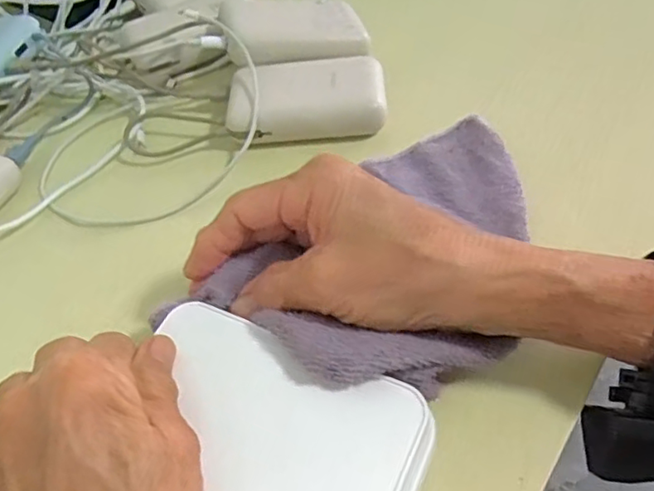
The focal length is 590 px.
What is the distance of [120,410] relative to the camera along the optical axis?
194mm

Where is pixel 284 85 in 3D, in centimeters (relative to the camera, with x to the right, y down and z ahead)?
(-2.8, -10.5, 39.0)

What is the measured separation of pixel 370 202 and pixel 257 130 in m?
0.164

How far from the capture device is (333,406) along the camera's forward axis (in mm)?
238

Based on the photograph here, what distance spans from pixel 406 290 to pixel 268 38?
0.253m

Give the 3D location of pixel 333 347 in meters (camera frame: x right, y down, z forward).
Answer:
(0.003, 0.041, 0.237)

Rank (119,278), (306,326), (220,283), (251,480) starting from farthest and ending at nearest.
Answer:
1. (119,278)
2. (220,283)
3. (306,326)
4. (251,480)

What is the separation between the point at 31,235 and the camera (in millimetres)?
364

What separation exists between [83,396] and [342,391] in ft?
0.326

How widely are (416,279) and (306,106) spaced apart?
0.194 metres

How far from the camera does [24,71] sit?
42.5 centimetres

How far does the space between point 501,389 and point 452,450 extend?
38 mm

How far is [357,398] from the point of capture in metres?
0.239

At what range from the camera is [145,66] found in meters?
0.445

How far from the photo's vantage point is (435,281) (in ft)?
0.741

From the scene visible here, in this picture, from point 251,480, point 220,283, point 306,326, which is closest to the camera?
point 251,480

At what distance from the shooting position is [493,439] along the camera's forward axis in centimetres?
25.8

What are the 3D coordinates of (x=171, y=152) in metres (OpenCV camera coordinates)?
(-0.104, -0.063, 0.400)

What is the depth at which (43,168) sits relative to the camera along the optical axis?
15.68 inches

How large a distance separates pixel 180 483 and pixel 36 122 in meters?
0.340

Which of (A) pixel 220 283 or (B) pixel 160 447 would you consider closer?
(B) pixel 160 447

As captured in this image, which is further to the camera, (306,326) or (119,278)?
(119,278)

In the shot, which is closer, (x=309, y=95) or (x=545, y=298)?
(x=545, y=298)
